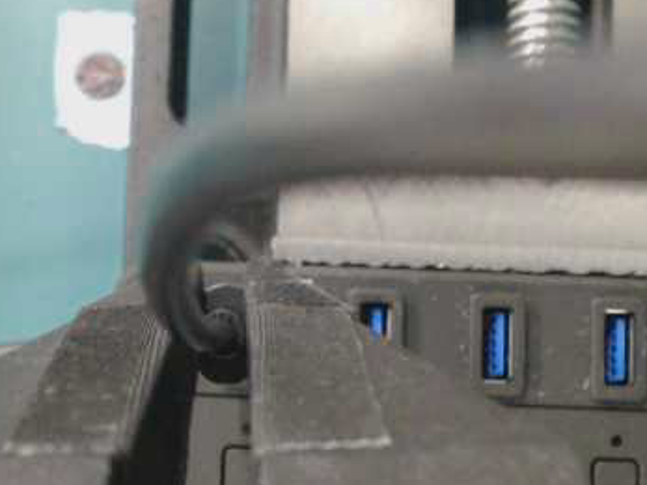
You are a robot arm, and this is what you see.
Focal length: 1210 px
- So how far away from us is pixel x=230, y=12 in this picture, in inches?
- 10.4 in.
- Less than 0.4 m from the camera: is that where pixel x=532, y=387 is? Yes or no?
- Yes.
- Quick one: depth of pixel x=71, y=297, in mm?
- 253 mm.
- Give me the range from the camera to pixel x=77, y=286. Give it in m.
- 0.254 m.
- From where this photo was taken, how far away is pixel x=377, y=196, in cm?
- 20.9 cm.
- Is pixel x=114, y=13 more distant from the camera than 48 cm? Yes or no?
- No.
